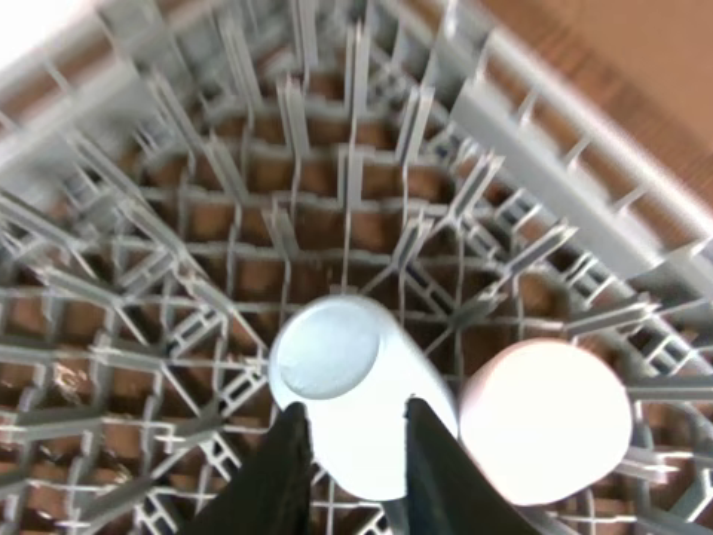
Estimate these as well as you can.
Please estimate how far the surface at (x=106, y=433) lies from the surface at (x=464, y=217). (in m) A rough figure will do.
=> 0.27
Please estimate how far the surface at (x=548, y=275) lies from the surface at (x=545, y=251). (in m) A rough figure will do.
=> 0.06
Please estimate how far the surface at (x=342, y=501) lies from the surface at (x=366, y=183). (in m) A rough figure will do.
=> 0.21
How far is the surface at (x=548, y=275) from where the picture was taken, in m? A rough figure will do.
=> 0.33
Has the surface at (x=106, y=433) got more than 0.7 meters of space between it and the camera?
=> no
